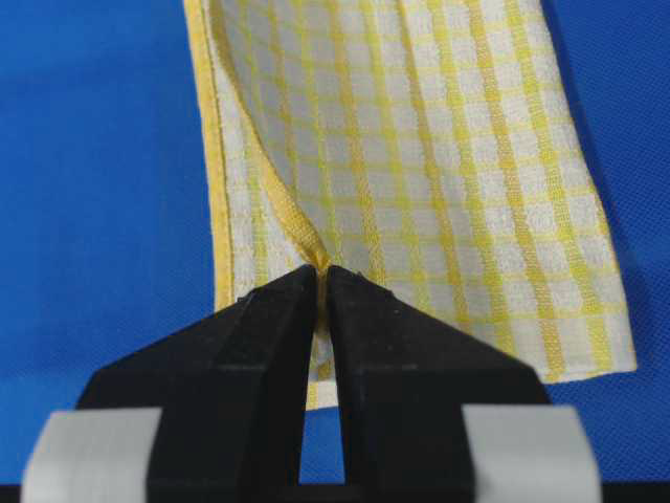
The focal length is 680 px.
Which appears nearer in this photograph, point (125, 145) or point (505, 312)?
point (505, 312)

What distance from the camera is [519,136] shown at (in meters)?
0.234

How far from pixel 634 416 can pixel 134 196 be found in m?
0.197

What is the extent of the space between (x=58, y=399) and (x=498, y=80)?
201 mm

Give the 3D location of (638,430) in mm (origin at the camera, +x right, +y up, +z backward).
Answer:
(92, -50, -204)

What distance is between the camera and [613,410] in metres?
0.207

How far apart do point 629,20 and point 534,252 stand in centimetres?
9.1

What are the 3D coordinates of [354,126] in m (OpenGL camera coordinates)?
(0.008, 0.048, -0.242)

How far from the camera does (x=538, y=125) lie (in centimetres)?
23.2

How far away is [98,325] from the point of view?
261mm

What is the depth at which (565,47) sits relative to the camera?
24.1 cm

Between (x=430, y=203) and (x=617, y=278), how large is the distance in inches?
2.52

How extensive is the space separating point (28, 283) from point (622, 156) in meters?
0.229

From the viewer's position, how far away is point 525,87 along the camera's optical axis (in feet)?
0.779

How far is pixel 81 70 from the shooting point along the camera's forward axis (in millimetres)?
297

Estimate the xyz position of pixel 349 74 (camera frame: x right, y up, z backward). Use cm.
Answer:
(0.7, 6.8, -24.9)

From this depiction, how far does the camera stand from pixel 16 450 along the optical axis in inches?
10.13

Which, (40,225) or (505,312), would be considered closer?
(505,312)

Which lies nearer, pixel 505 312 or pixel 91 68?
pixel 505 312

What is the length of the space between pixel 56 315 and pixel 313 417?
11.2 centimetres

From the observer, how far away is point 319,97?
244mm
